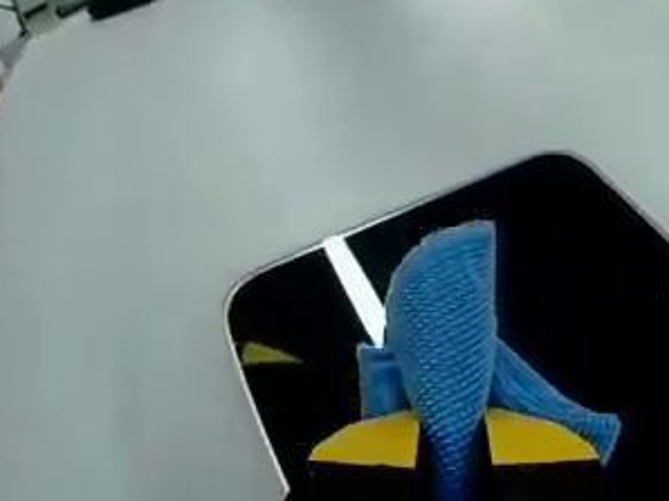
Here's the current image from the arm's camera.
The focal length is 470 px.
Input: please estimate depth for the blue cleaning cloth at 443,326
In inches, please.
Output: 4 in
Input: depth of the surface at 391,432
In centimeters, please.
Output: 10 cm
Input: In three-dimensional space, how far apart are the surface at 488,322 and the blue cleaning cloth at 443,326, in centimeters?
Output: 1 cm
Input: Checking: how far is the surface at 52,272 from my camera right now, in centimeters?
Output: 20 cm
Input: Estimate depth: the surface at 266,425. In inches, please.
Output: 6 in
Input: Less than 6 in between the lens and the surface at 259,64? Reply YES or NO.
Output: NO
